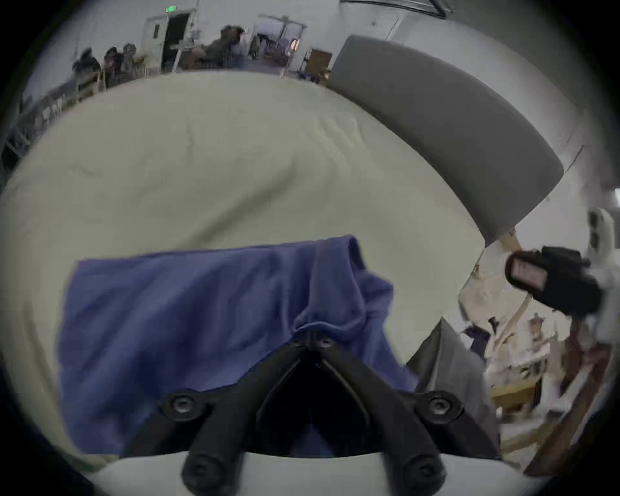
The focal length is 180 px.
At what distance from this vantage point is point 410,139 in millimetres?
699

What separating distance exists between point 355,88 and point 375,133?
0.642m

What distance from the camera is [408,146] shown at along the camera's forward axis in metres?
0.664

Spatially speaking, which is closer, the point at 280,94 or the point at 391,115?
the point at 280,94

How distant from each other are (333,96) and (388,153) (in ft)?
2.189

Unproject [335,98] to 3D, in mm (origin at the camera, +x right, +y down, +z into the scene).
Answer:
(142, -828, 785)

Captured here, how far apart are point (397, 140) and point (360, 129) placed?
257mm

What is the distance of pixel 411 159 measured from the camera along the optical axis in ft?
1.825

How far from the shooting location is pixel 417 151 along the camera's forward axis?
696 mm

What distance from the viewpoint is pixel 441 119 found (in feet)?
1.750

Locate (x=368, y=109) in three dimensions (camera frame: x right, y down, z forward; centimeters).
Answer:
(33.5, -80.4, 83.0)

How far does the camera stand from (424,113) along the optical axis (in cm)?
58.5

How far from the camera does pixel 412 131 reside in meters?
0.673

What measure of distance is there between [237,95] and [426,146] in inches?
31.02

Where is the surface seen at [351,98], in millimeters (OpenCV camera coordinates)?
(263, -952, 890)

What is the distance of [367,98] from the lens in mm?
800

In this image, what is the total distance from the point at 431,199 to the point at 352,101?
92.3 centimetres

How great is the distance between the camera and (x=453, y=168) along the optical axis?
1.892 feet

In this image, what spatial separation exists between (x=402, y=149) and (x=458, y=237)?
1.319ft
